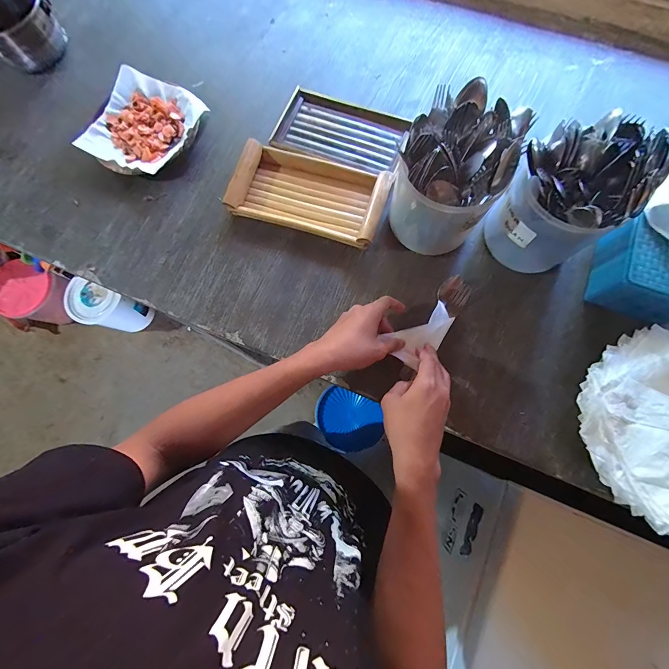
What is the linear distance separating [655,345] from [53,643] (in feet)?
2.105

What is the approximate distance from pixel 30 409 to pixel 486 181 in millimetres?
1977

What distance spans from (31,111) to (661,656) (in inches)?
55.72

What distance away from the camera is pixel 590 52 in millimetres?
599

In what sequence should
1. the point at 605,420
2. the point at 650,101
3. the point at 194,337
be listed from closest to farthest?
the point at 605,420, the point at 650,101, the point at 194,337

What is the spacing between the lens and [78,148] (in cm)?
55.9

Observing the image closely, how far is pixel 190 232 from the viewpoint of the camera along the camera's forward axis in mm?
548

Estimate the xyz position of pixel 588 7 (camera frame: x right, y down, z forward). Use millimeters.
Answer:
(467, -601, 593)

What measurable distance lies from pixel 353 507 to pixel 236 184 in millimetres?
539

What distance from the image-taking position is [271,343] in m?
0.499

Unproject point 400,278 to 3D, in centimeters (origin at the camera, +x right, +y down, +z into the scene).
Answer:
(10.5, -9.0, 51.5)

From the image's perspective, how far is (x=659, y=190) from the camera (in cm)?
42.3

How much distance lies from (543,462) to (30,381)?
198.7cm

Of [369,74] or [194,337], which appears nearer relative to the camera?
[369,74]

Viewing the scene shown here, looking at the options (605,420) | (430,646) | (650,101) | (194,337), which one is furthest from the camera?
(194,337)

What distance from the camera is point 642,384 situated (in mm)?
419

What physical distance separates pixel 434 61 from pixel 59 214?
724 mm

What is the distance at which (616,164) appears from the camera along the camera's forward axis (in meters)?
0.366

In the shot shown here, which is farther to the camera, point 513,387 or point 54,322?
point 54,322

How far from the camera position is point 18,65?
0.614 m

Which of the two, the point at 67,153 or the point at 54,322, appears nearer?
the point at 67,153

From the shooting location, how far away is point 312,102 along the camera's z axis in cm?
58.5

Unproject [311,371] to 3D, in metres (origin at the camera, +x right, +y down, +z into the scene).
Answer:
(-0.027, 0.044, 0.384)
